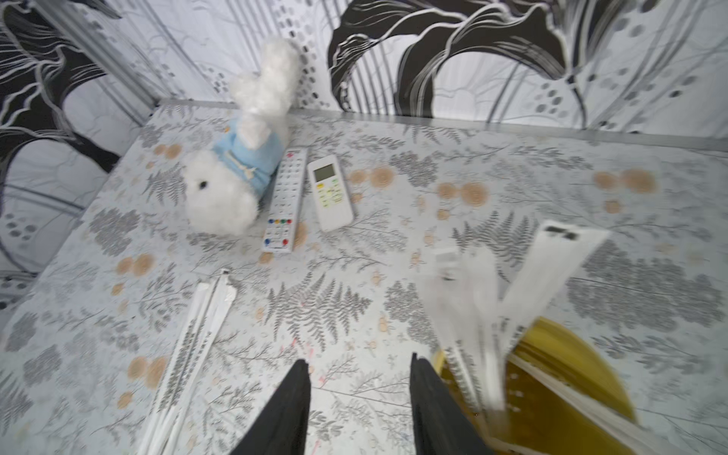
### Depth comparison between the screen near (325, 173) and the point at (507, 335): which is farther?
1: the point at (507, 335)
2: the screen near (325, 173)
2

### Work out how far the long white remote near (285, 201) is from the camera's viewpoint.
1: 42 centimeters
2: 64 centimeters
1

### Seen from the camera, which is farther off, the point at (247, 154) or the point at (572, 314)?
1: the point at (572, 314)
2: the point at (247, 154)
2

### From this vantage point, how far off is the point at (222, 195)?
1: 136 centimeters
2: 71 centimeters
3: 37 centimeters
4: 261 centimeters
3

